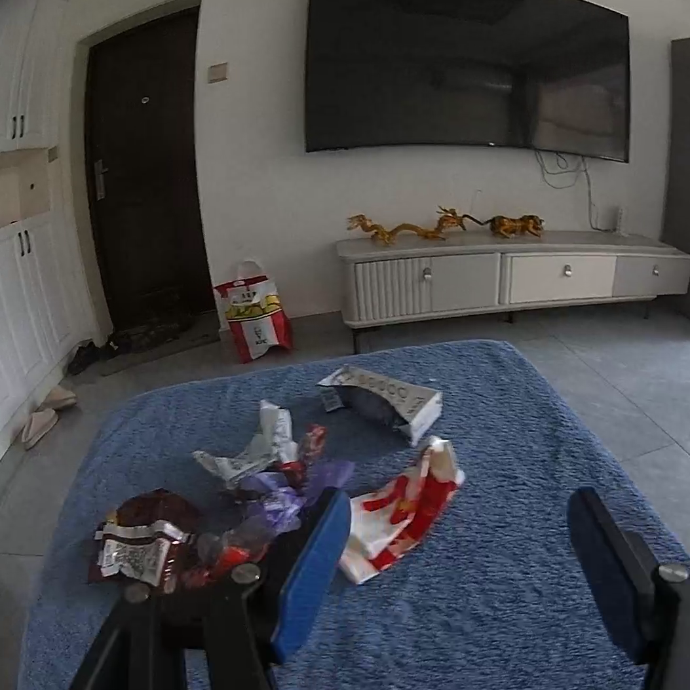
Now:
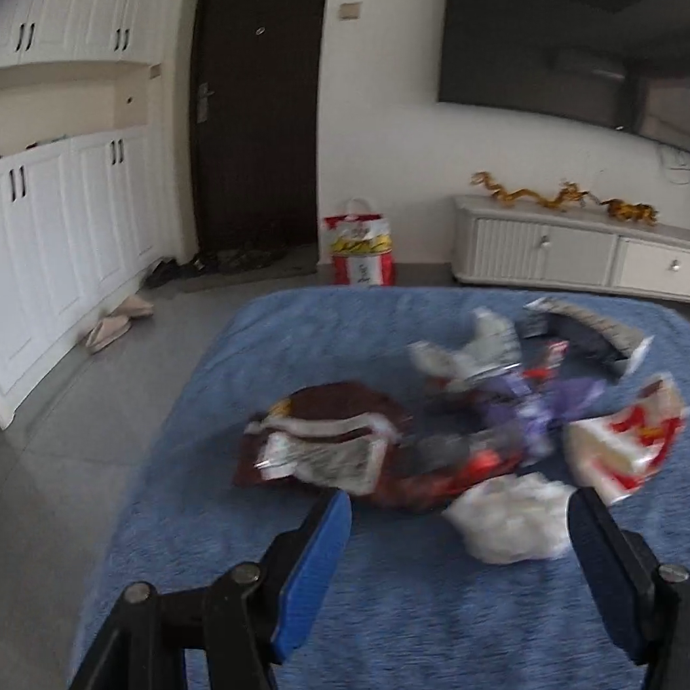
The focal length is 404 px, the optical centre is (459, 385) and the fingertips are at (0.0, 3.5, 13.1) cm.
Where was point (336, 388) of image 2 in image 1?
[151, 495]
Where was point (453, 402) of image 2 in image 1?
[236, 496]
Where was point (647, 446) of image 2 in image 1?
[395, 523]
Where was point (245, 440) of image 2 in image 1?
[94, 544]
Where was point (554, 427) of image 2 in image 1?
[311, 513]
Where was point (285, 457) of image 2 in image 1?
[114, 558]
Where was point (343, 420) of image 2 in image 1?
[149, 525]
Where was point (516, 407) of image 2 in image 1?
[265, 502]
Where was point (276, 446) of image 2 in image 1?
[109, 550]
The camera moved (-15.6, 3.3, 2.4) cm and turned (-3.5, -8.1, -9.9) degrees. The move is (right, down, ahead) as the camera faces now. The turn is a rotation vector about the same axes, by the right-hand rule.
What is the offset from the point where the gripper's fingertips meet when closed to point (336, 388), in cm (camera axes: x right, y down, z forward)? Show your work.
Match in image 1: (151, 495)
Lens distortion: too large to triangulate
Depth: about 28.0 cm
Right of the camera: about -8.8 cm
Down from the camera: about 0.2 cm
From the fingertips = (right, down, depth) - fingertips = (-8.8, 0.2, 28.0) - (0.0, 3.5, 13.1) = (-8.8, -3.3, 14.9) cm
Between the fingers? no
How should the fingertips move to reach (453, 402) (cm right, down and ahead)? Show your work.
Match in image 1: (236, 496)
Lens distortion: too large to triangulate
Depth: about 30.7 cm
Right of the camera = (x - centre x) * depth / focal length = (453 - 459) * 30.7 / 404 = -0.5 cm
Down from the camera = (y - centre y) * depth / focal length = (402 - 385) * 30.7 / 404 = 1.3 cm
From the fingertips = (right, down, depth) - fingertips = (-0.5, 1.3, 30.7) - (0.0, 3.5, 13.1) = (-0.5, -2.2, 17.6) cm
Between the fingers? no
